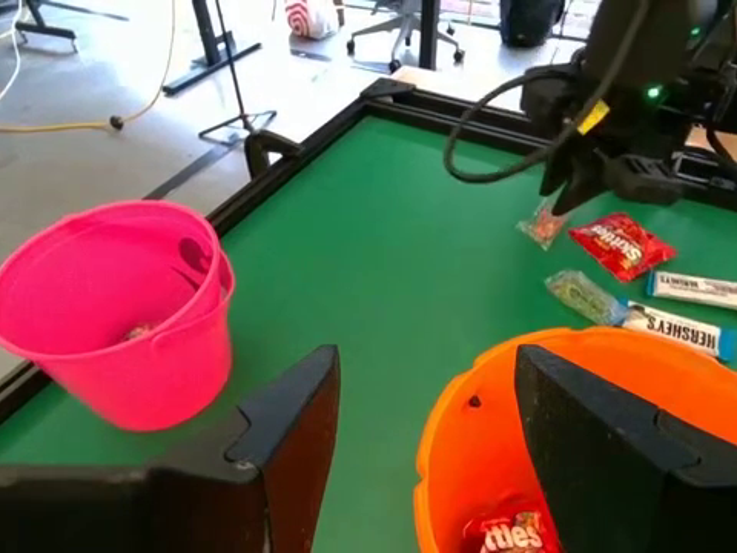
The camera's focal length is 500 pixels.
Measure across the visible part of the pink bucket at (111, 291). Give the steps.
Real span ≈ 14.2 cm
Edge pixels: (68, 389), (193, 212)
Apparent span = sqrt((193 - 68)^2 + (389 - 212)^2) = 217 px
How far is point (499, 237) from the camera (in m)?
0.501
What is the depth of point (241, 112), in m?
2.355
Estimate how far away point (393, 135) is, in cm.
64.4
